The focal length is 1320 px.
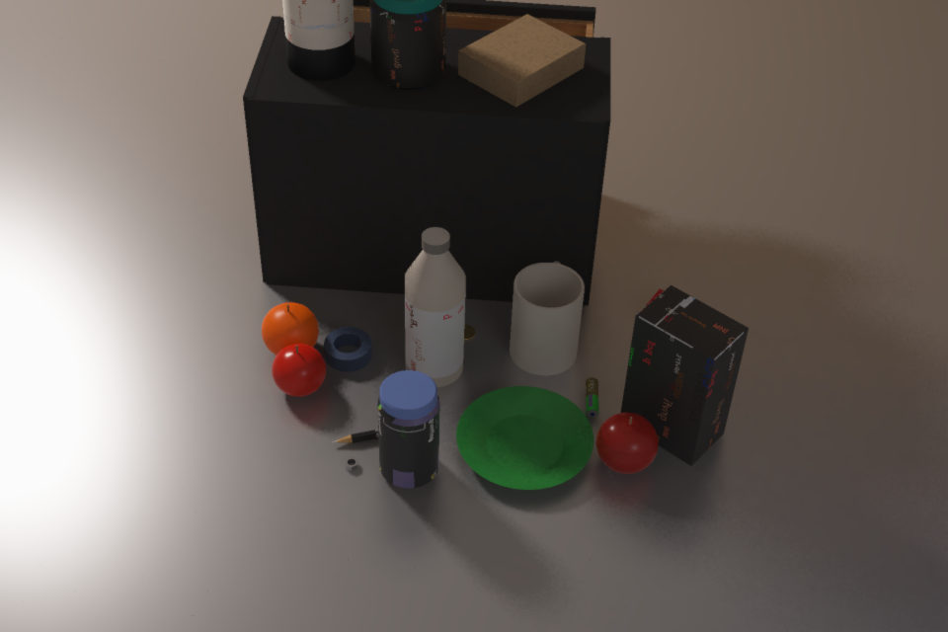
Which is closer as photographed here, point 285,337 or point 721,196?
point 285,337

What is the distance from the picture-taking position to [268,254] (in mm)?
1583

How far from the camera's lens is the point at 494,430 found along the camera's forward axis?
57.02 inches

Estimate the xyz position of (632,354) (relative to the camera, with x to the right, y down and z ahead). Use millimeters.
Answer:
(167, 40, 1392)

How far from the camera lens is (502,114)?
4.674ft

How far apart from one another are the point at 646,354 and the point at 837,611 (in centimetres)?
31.8

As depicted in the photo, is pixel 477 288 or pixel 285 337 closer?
pixel 285 337

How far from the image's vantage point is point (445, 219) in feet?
5.005

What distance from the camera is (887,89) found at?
1.971m

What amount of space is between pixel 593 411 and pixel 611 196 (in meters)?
0.406

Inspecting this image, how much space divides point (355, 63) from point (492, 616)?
2.072ft

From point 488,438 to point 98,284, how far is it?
1.745 feet

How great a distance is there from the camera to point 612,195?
1.766 metres

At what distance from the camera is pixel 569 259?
1.552 metres

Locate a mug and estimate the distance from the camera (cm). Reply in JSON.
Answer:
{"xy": [546, 328], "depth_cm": 146.5}

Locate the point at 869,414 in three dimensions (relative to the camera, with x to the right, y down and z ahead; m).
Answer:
(0.446, 0.111, 1.487)

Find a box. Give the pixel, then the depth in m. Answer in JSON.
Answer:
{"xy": [683, 371], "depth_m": 1.351}

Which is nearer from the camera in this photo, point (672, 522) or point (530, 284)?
point (672, 522)

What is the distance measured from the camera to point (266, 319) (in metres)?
1.500
